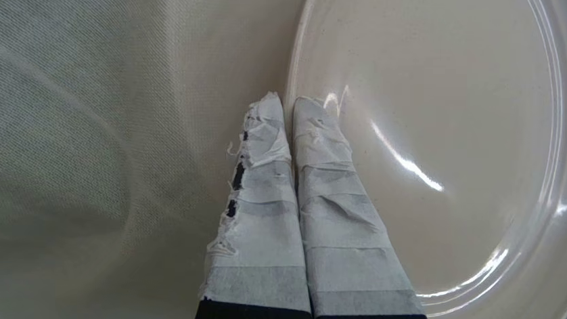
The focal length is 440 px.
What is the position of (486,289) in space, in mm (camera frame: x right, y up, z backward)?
(92, -59, -211)

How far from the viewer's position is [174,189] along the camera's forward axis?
0.544 ft

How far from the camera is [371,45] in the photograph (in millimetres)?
177

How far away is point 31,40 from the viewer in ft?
0.45

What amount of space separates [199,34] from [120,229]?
8.6 cm

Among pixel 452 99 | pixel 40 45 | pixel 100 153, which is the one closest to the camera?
pixel 40 45

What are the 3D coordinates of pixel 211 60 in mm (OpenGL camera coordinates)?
(-25, 35, -152)

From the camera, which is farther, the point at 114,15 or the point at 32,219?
the point at 32,219

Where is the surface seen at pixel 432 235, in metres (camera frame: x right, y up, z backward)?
(0.064, -0.033, -0.199)

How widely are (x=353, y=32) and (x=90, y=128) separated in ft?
0.35

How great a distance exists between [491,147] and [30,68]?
0.638ft

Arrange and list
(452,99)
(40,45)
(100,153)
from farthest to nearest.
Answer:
1. (452,99)
2. (100,153)
3. (40,45)

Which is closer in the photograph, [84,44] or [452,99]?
[84,44]

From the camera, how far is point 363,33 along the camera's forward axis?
0.574 feet

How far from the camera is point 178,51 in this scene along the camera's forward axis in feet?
0.49

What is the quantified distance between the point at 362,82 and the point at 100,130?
102mm

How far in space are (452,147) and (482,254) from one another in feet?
0.17

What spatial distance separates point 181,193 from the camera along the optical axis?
166 mm

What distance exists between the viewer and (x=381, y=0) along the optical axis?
176 mm

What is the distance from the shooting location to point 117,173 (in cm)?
16.4

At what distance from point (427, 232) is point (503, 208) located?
1.82 inches

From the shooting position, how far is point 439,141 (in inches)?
7.77

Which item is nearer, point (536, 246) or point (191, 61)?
point (191, 61)
